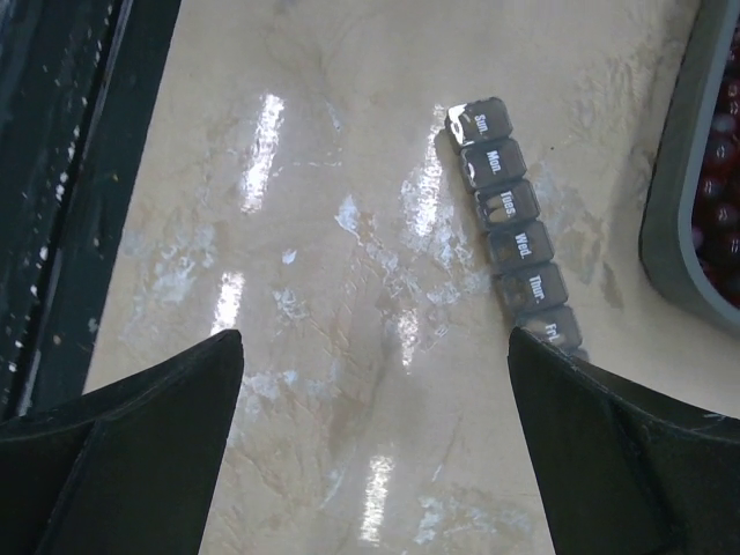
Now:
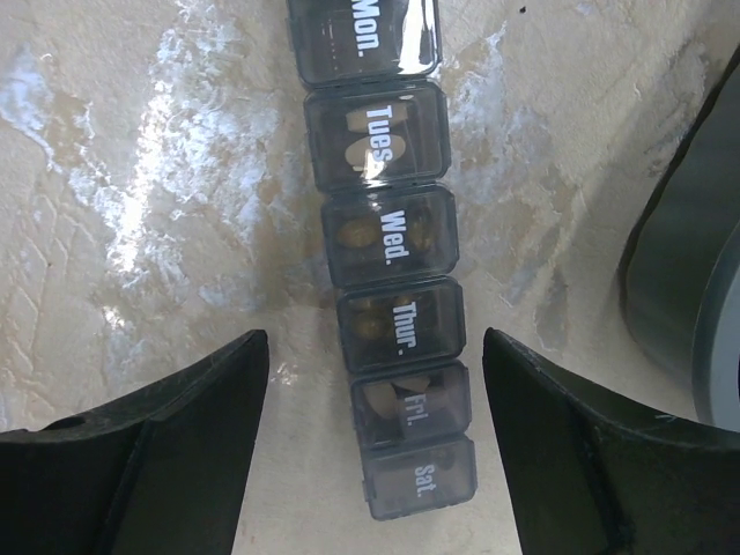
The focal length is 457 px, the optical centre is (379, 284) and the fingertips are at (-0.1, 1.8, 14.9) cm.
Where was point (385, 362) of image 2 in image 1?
[530, 309]
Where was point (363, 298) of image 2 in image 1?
[512, 277]
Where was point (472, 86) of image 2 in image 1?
[537, 182]
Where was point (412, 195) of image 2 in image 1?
[526, 226]
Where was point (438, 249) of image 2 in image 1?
[544, 249]
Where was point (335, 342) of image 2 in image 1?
[497, 315]
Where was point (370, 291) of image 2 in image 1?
[515, 273]
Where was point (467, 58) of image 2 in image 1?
[532, 171]
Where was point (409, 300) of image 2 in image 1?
[536, 274]
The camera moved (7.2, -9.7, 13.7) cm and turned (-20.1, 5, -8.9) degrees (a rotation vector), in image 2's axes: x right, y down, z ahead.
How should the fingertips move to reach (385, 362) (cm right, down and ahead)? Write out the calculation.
In image 1: (530, 309)
Lens distortion: small
Corrected for the turn = (530, 309) rotated by (20.1, -5, 8.9) degrees = (498, 167)
Shift in y = 167 - 362 = -195 px
Pixels from centre = 167 - 284 = -117 px
Depth = (focal length · move down - pixels from centre · move ahead) / shift = (457 · (-9.7) - (-117) · 13.7) / (-195) = (-4432.9 - (-1602.9)) / (-195) = -2830 / (-195) = 14.5 cm
Right of the camera = (x - centre x) · depth / focal length = (385 - 379) · 14.5 / 457 = 0.2 cm
Down from the camera = (y - centre y) · depth / focal length = (362 - 284) · 14.5 / 457 = 2.5 cm
From the fingertips = (right, down, depth) - fingertips = (0.2, 2.5, 14.5) - (-0.1, 1.8, 14.9) = (0.3, 0.7, -0.4) cm
Between the fingers? yes
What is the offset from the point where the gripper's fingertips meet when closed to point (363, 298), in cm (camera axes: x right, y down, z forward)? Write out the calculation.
In image 1: (512, 277)
Lens distortion: small
Corrected for the turn = (512, 277) rotated by (20.1, -5, 8.9) degrees = (489, 131)
Shift in y = 131 - 298 = -167 px
Pixels from centre = 131 - 284 = -153 px
Depth = (focal length · move down - pixels from centre · move ahead) / shift = (457 · (-9.7) - (-153) · 13.7) / (-167) = (-4432.9 - (-2096.1)) / (-167) = -2336.8 / (-167) = 14.0 cm
Right of the camera = (x - centre x) · depth / focal length = (363 - 379) · 14.0 / 457 = -0.5 cm
Down from the camera = (y - centre y) · depth / focal length = (298 - 284) · 14.0 / 457 = 0.4 cm
From the fingertips = (right, down, depth) - fingertips = (-0.5, 0.4, 14.0) - (-0.1, 1.8, 14.9) = (-0.4, -1.4, -0.9) cm
Between the fingers? maybe
